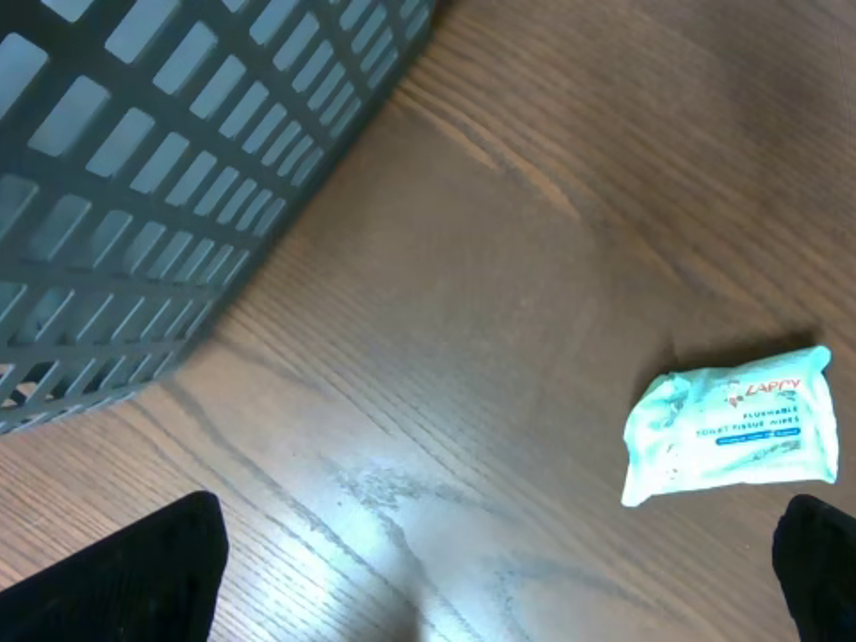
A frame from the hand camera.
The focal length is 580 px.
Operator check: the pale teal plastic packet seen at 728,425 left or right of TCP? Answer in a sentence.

For the pale teal plastic packet seen at 728,425, it's right.

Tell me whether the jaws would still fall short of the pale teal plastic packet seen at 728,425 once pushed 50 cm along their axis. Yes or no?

No.

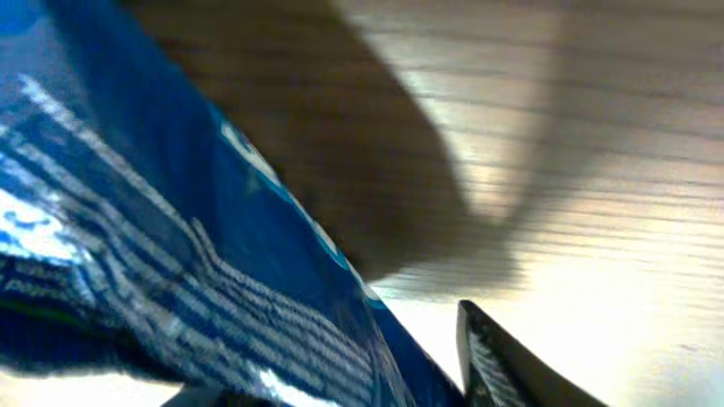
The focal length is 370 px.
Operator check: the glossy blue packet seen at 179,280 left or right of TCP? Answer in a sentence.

For the glossy blue packet seen at 179,280, it's left.

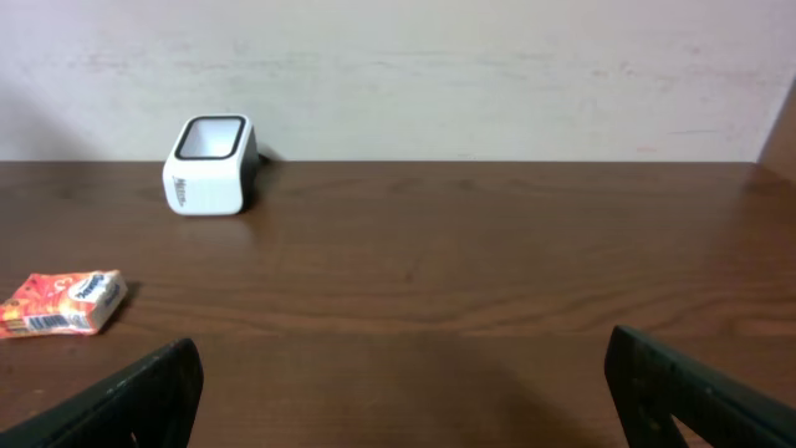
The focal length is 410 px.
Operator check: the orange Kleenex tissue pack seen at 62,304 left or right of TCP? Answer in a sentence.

For the orange Kleenex tissue pack seen at 62,304, it's left.

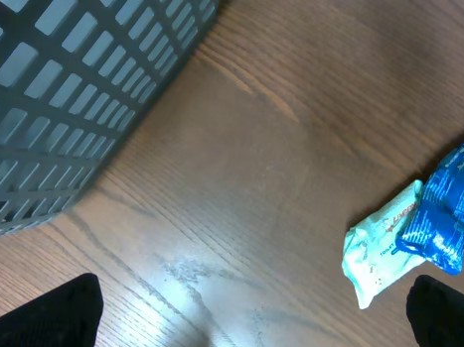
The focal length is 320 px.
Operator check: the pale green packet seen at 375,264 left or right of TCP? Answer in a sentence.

For the pale green packet seen at 375,264, it's right.

